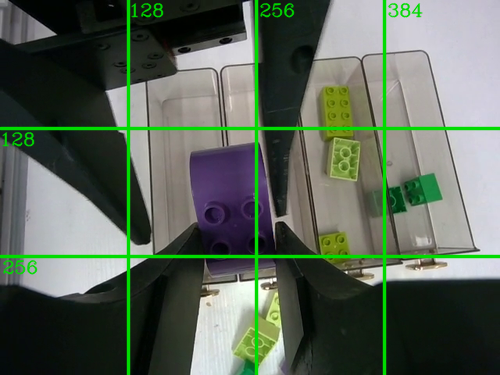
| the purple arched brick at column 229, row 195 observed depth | 128 mm |
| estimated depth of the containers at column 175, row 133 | 376 mm |
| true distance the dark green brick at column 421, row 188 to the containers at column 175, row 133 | 291 mm |
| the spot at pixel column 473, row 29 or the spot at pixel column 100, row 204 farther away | the spot at pixel column 473, row 29 |
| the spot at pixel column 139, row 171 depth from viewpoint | 369 mm |
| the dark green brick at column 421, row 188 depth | 339 mm |
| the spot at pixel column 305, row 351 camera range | 67 mm |
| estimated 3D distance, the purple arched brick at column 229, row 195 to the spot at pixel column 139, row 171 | 273 mm |
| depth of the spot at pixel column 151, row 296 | 71 mm |
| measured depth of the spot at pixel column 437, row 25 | 415 mm |
